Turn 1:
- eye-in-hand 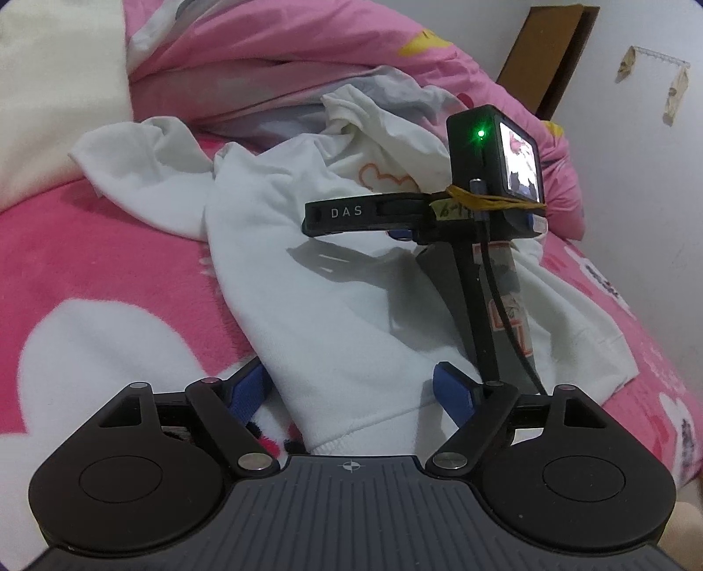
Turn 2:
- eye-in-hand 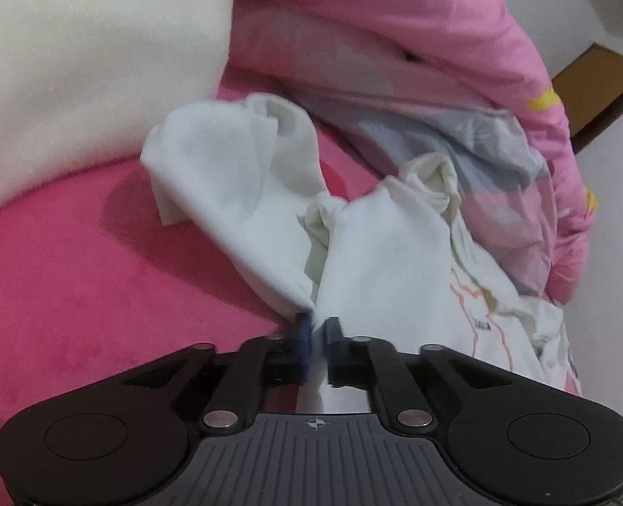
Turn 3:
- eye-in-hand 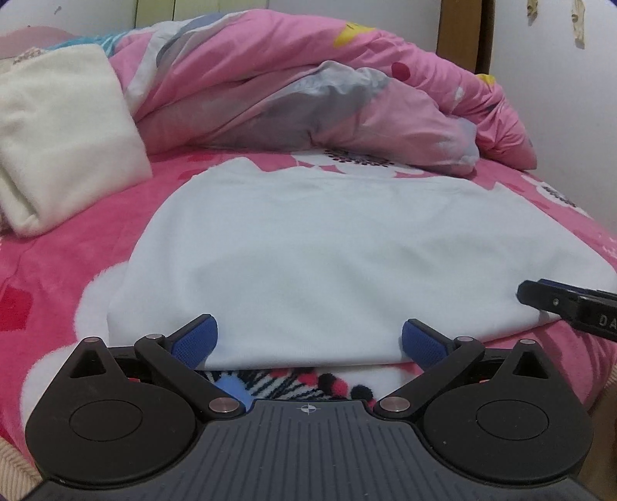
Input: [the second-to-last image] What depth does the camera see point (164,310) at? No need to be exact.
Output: 122 millimeters.
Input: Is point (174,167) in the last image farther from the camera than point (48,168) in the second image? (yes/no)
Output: Yes.
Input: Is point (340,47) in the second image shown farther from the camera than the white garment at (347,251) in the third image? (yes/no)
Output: Yes.
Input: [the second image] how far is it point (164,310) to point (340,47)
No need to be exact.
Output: 271 millimeters.
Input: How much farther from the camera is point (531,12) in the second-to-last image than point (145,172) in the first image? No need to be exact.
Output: 1359 millimeters.
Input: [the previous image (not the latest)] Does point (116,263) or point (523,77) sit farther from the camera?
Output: Point (523,77).
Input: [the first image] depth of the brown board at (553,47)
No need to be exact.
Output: 1572 millimeters.
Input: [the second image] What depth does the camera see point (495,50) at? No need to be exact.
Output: 260 millimeters.
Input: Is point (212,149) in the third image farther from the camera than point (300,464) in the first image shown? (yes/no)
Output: Yes.
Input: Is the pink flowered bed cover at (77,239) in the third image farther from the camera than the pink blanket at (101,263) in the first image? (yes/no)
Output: Yes.
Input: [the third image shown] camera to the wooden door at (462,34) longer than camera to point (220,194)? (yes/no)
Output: Yes.
